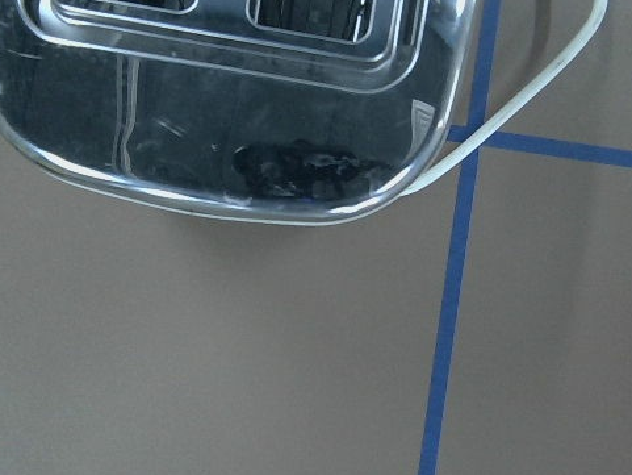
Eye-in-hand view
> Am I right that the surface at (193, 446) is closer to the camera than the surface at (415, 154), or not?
no
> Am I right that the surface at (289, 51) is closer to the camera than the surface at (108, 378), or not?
yes
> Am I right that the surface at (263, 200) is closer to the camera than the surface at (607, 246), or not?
yes
